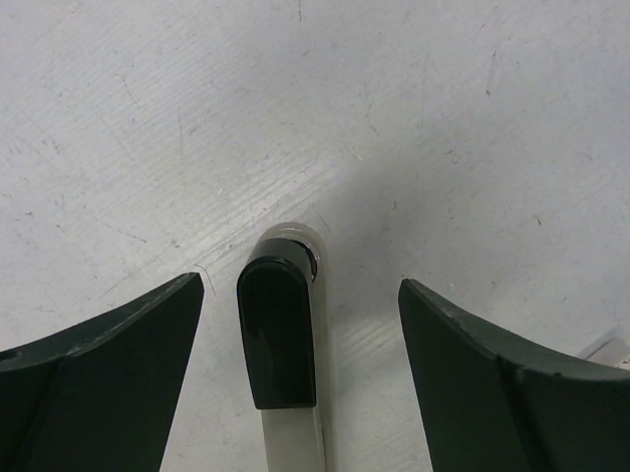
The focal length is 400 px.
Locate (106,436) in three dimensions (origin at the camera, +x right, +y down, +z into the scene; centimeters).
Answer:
(-4.5, 4.3, 8.4)

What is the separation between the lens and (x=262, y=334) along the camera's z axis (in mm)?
148

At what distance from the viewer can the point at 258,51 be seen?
0.196 m

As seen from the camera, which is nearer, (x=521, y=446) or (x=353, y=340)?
(x=521, y=446)

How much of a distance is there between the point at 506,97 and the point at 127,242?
205 mm

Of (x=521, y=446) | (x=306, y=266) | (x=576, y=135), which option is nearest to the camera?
(x=521, y=446)

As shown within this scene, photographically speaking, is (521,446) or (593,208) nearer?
(521,446)

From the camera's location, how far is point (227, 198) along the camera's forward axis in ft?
0.665

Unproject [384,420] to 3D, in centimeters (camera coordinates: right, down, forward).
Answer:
(3.7, 9.8, 20.8)

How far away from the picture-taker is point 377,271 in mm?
202

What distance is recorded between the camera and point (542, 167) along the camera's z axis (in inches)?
7.62

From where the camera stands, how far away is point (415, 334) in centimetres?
12.4

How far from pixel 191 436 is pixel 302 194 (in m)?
0.146

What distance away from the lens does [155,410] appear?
4.29 inches

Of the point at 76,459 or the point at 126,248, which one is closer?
the point at 76,459

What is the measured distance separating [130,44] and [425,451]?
0.860 feet

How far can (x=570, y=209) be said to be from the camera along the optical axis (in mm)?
194

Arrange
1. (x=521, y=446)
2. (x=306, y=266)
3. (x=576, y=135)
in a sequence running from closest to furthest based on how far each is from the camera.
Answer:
(x=521, y=446)
(x=306, y=266)
(x=576, y=135)

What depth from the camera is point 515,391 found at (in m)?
0.063

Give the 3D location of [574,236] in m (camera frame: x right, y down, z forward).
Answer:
(0.129, 0.000, 0.195)

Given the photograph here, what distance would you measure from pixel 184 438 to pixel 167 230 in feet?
0.379

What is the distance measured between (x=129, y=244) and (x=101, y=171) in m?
0.040

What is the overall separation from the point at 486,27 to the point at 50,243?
248mm
